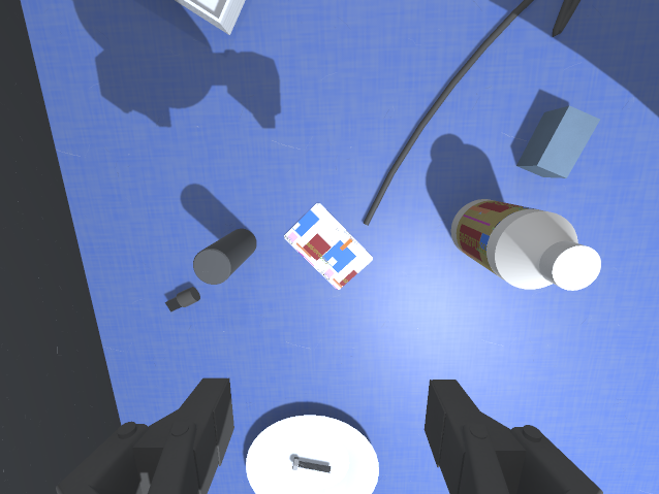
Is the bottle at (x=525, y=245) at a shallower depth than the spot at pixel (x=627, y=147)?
yes
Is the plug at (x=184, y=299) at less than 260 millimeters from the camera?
no
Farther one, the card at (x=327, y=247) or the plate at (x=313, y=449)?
the plate
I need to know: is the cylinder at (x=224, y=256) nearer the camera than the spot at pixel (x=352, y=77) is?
yes
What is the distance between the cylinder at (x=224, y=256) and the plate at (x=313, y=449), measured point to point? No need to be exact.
approx. 300 millimeters
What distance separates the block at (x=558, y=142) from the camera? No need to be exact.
approx. 273 millimeters
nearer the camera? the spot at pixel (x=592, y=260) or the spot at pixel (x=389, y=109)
the spot at pixel (x=592, y=260)
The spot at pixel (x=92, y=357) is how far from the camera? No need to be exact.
approx. 649 millimeters
